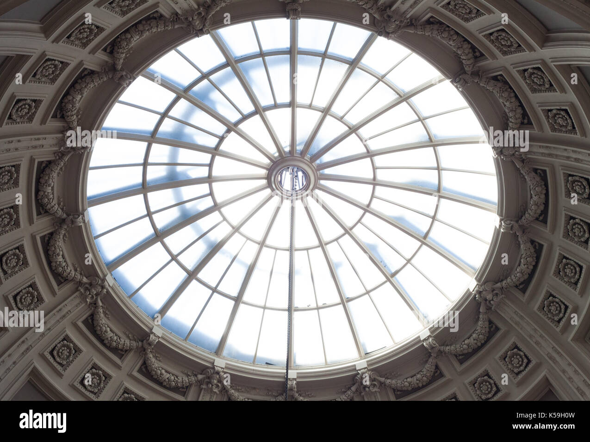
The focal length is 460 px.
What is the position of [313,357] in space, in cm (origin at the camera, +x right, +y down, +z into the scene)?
(64, 485, 1640)

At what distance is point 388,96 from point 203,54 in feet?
17.2

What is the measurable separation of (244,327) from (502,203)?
9480 mm

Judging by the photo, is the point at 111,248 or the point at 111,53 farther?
the point at 111,248

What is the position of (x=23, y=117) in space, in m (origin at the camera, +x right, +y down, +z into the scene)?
(-5.86, -2.23, 9.97)

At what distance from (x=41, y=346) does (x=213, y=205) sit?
6467mm

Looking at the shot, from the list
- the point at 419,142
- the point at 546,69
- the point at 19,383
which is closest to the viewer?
the point at 546,69

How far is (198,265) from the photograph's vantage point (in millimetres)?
15851

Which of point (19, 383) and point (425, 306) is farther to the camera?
point (425, 306)

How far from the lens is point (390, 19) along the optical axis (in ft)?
32.9

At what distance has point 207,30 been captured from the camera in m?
10.4

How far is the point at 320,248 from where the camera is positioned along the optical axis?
54.3 feet

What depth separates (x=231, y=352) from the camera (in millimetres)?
16135

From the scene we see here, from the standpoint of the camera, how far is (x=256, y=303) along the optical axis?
16.6 m

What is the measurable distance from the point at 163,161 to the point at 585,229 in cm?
1172

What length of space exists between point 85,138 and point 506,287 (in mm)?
12201

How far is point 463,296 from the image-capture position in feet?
46.8

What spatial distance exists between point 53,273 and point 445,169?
11.8 meters

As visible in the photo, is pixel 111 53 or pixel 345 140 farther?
pixel 345 140

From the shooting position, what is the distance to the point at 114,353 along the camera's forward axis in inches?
549

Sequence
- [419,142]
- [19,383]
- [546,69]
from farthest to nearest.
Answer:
[419,142], [19,383], [546,69]

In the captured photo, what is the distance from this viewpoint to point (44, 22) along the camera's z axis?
27.8 feet

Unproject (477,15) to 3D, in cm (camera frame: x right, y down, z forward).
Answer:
(367, -413, 926)
